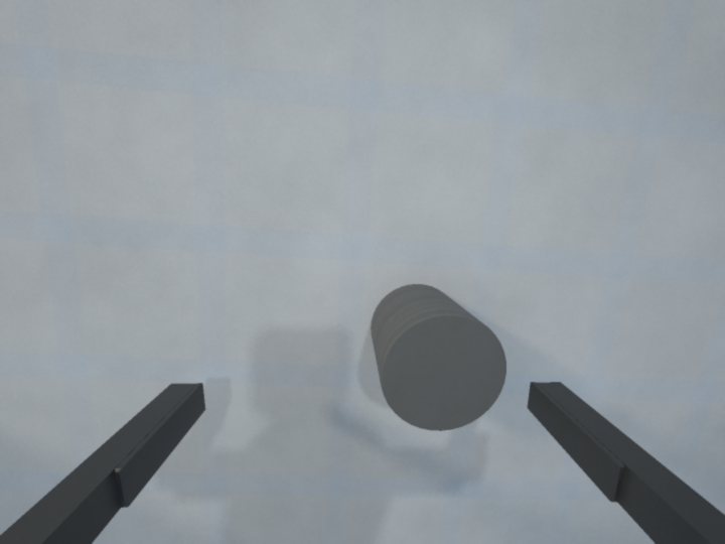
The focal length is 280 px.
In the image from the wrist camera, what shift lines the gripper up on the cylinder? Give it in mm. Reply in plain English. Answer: Go 20 millimeters to the right and 16 millimeters up.
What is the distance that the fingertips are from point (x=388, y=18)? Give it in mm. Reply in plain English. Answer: Looks like 137 millimeters.
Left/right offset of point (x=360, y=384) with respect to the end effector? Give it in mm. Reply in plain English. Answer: 2 millimeters to the left, approximately.
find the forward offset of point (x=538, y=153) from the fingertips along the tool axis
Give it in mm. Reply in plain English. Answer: 37 millimeters forward.
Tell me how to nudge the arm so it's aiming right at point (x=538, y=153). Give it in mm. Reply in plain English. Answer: 71 millimeters to the right and 85 millimeters up should do it.
